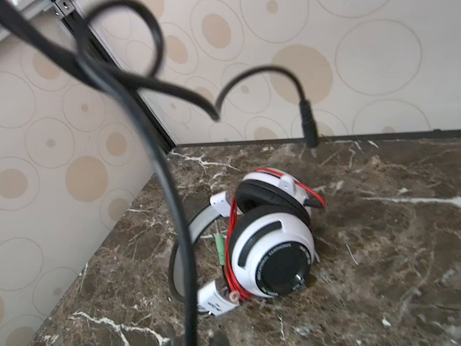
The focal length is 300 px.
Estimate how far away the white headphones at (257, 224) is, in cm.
33.3
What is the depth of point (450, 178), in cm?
34.3
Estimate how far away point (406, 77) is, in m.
0.399
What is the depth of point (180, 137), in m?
0.818
